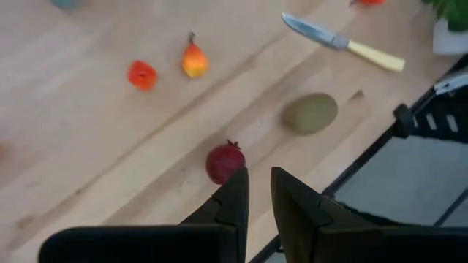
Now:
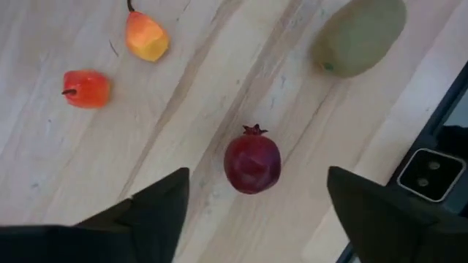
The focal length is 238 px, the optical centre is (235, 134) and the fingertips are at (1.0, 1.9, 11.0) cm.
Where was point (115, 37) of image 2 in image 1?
[172, 52]
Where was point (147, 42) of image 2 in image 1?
[196, 65]
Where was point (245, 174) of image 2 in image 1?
[221, 170]
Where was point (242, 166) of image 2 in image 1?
[220, 164]
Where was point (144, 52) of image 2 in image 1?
[191, 70]
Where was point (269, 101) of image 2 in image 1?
[248, 131]
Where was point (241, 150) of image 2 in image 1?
[223, 154]
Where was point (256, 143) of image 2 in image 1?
[233, 153]
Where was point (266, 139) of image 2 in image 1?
[240, 153]
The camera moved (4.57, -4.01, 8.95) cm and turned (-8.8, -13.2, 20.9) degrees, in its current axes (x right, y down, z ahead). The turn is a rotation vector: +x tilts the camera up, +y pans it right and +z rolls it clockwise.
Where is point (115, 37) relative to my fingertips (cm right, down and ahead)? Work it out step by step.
Same point in image 1: (172, 52)
Lens distortion: small
Corrected for the turn = (172, 52) rotated by (8.8, 13.2, -20.9) degrees = (193, 33)
Parallax in x = 193 − 115 = 78 px
Pixels from centre = 193 − 235 = -42 px
Depth = (focal length × move right − pixels from centre × move ahead) / parallax = (238 × 4.57 − (-42) × 8.95) / 78 = (1087.66 − (-375.9)) / 78 = 1463.56 / 78 = 18.8 cm
Right of the camera = (x − centre x) × depth / focal length = (115 − 235) × 18.8 / 238 = -9.5 cm
Down from the camera = (y − centre y) × depth / focal length = (37 − 134) × 18.8 / 238 = -7.7 cm
Offset = (right, down, depth) − fingertips = (-9.5, -7.7, 18.8) − (1.0, 1.9, 11.0) = (-10.5, -9.6, 7.8) cm
Between the fingers? no
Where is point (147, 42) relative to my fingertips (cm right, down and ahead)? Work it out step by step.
Same point in image 1: (196, 65)
Lens distortion: small
Corrected for the turn = (196, 65) rotated by (8.8, 13.2, -20.9) degrees = (220, 36)
Parallax in x = 220 − 147 = 73 px
Pixels from centre = 220 − 235 = -15 px
Depth = (focal length × move right − pixels from centre × move ahead) / parallax = (238 × 4.57 − (-15) × 8.95) / 73 = (1087.66 − (-134.25)) / 73 = 1221.91 / 73 = 16.7 cm
Right of the camera = (x − centre x) × depth / focal length = (147 − 235) × 16.7 / 238 = -6.2 cm
Down from the camera = (y − centre y) × depth / focal length = (42 − 134) × 16.7 / 238 = -6.5 cm
Offset = (right, down, depth) − fingertips = (-6.2, -6.5, 16.7) − (1.0, 1.9, 11.0) = (-7.2, -8.4, 5.7) cm
Between the fingers? no
